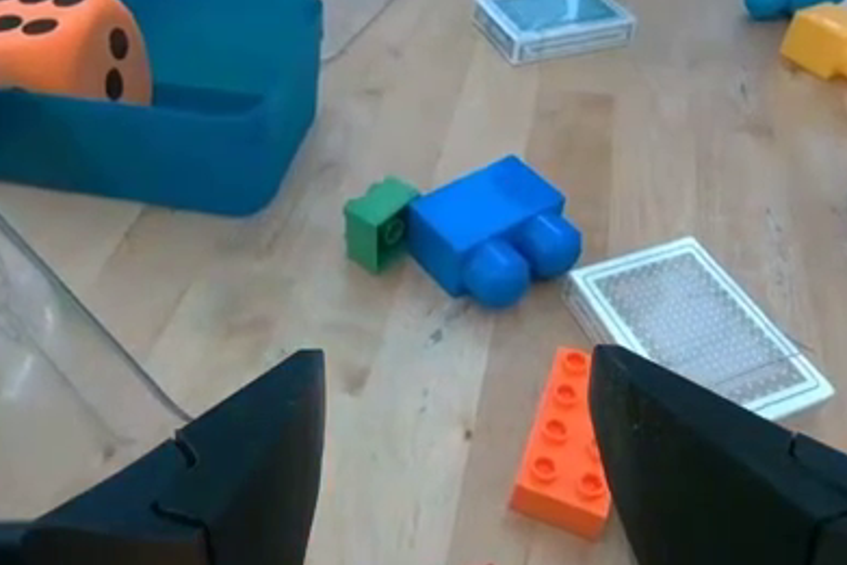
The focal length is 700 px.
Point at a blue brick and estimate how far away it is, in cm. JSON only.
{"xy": [492, 237], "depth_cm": 30.7}
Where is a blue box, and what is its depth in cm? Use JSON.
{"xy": [193, 152], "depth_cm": 32.8}
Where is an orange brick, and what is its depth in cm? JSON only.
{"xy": [559, 496], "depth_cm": 23.4}
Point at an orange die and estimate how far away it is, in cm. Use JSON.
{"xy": [40, 35], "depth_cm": 32.9}
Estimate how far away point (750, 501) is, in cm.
6.6
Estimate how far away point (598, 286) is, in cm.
30.1
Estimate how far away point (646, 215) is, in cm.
36.0
